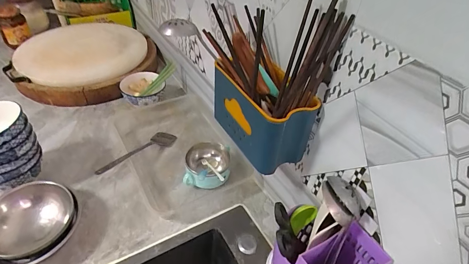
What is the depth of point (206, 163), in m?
0.706
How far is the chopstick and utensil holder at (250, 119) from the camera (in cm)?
52.4
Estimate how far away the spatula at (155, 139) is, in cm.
74.0
